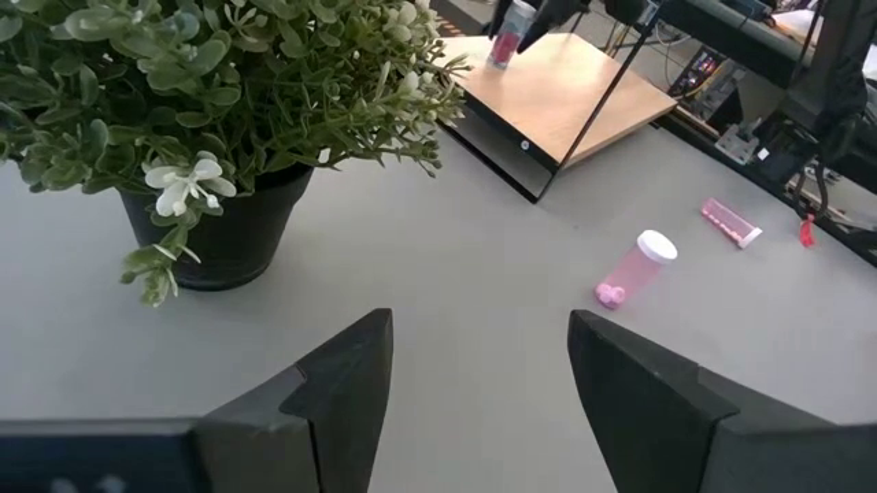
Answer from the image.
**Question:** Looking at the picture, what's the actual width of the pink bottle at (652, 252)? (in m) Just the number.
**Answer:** 0.023

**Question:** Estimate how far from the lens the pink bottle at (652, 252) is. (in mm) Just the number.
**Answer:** 293

